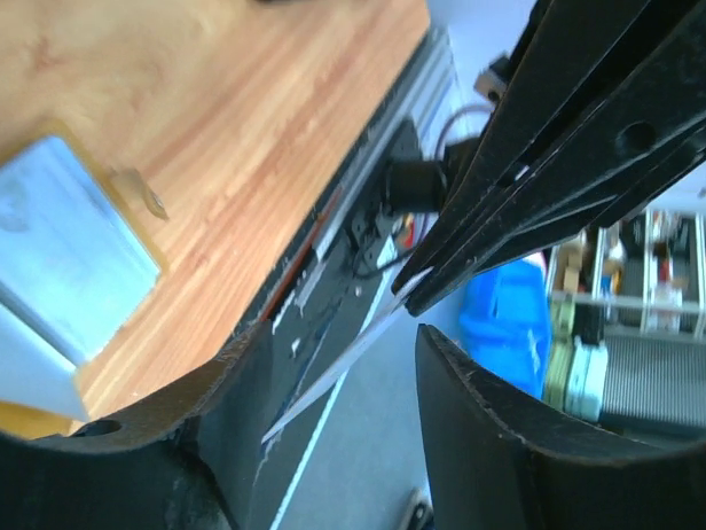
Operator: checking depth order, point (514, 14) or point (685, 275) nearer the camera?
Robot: Point (514, 14).
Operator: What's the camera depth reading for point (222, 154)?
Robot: Approx. 345 millimetres.
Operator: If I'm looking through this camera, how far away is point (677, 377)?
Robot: Approx. 4140 millimetres.
